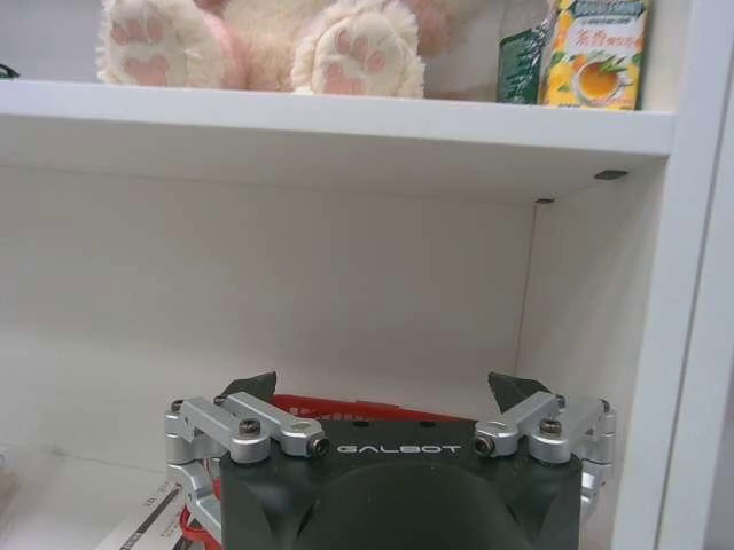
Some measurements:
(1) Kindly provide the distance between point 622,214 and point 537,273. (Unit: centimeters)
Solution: 17.2
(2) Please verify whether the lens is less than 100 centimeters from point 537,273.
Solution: yes
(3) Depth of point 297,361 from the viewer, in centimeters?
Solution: 47.0
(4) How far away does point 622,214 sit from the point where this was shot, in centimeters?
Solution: 23.4
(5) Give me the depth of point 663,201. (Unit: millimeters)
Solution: 192
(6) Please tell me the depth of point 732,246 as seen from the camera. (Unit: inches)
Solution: 7.5
